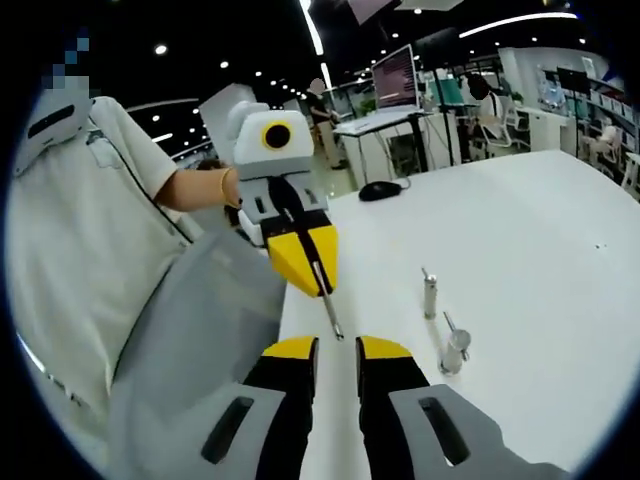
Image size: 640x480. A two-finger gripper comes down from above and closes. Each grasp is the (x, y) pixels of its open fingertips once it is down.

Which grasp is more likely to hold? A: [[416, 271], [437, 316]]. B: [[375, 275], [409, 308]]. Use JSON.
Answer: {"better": "A", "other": "misses"}

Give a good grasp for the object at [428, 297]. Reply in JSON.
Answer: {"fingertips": [[413, 299], [438, 286]]}

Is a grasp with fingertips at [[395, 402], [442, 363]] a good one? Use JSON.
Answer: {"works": false, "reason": "finger_hits_object"}

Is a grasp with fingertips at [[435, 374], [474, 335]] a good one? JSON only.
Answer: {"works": true}

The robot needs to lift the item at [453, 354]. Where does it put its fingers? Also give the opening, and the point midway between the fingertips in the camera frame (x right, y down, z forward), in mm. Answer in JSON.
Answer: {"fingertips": [[426, 360], [477, 338]], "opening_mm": 55, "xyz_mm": [113, 97, 154]}

